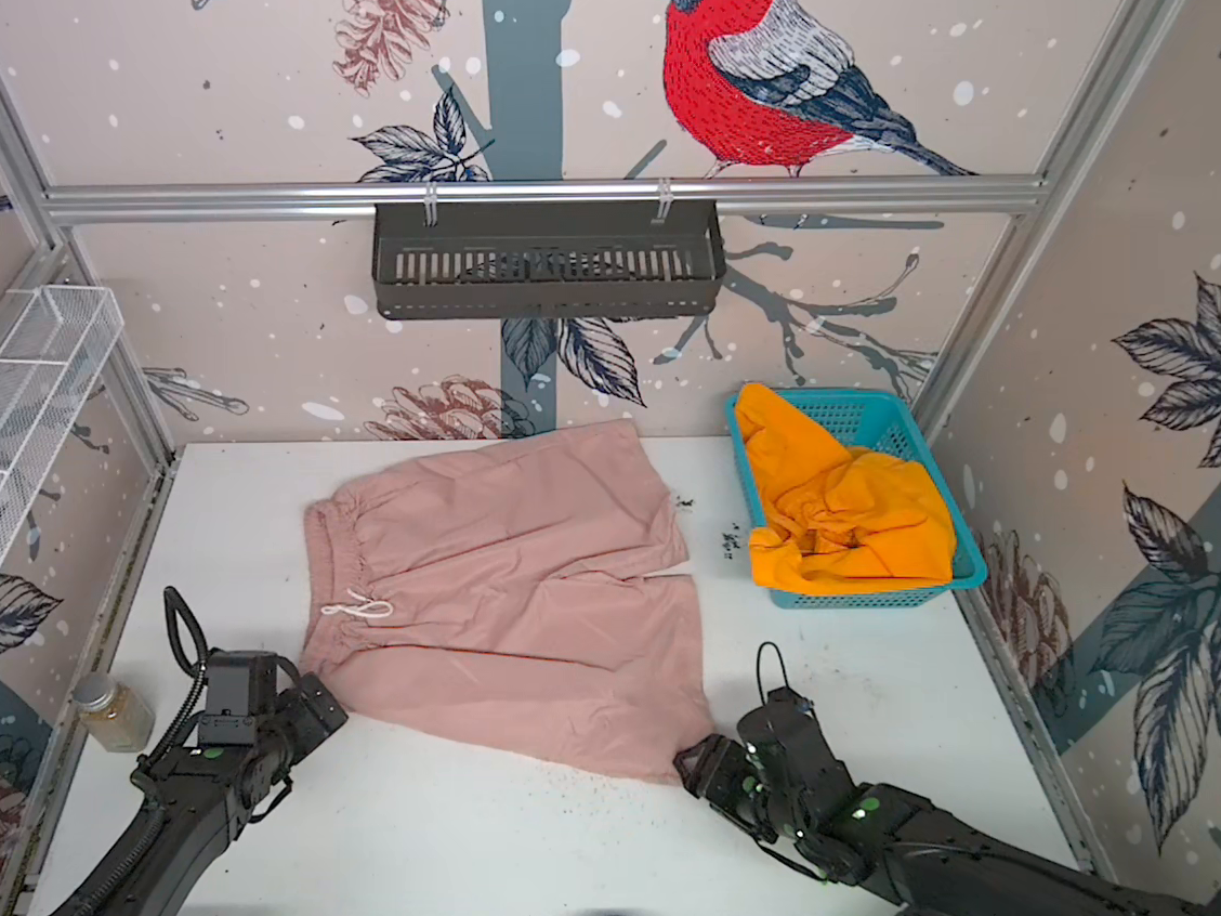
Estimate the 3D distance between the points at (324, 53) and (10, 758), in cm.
86.6
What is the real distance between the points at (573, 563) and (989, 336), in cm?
65.0
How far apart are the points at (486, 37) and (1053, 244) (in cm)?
72.7
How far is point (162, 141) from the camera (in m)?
0.904
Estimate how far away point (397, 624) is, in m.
1.003
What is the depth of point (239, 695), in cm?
68.3
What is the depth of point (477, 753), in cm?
90.3
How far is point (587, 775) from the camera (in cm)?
89.2
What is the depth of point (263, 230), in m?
1.008
